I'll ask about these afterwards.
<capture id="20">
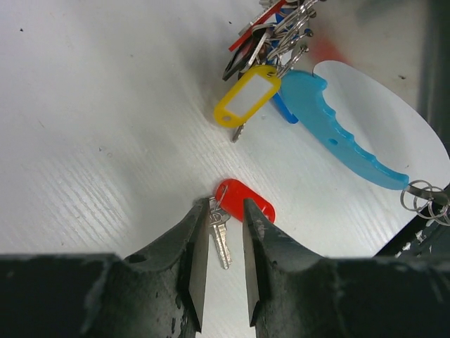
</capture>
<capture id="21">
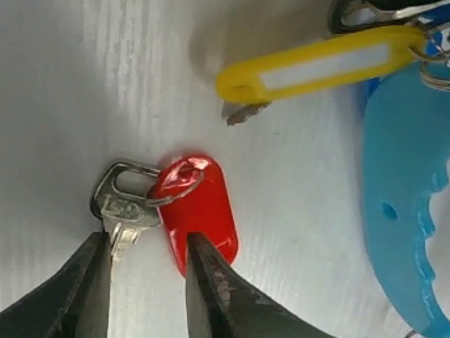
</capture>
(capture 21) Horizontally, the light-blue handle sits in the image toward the right.
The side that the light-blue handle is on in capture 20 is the right.
